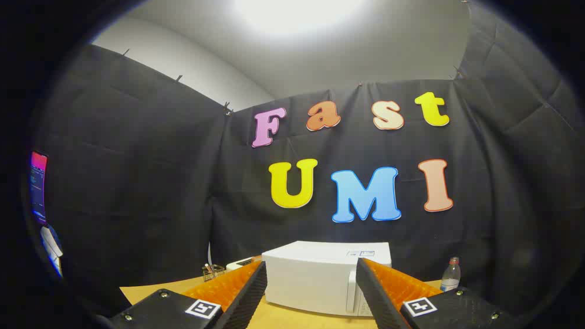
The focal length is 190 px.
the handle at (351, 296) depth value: 36 cm
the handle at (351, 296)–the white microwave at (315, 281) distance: 11 cm
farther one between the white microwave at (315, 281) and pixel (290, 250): Pixel (290, 250)
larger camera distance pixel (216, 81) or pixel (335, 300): Pixel (216, 81)
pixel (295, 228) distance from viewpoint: 95 cm
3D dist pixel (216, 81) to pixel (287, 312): 247 cm
